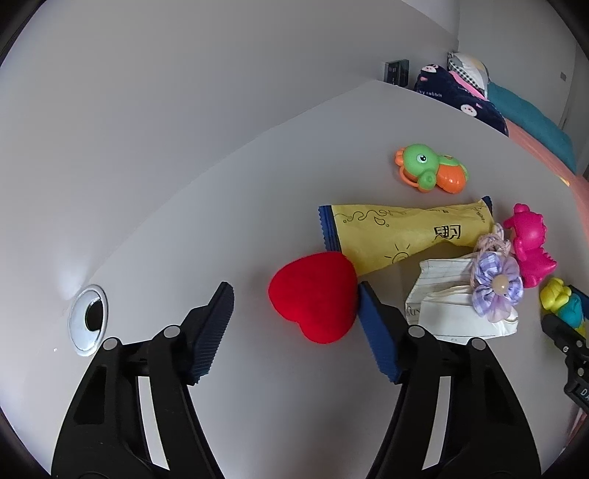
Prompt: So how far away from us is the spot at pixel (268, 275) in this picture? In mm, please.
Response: ~137 mm

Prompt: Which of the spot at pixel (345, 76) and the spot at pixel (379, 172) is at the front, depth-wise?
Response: The spot at pixel (379, 172)

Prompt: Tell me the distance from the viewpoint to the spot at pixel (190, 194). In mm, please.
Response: ~186 mm

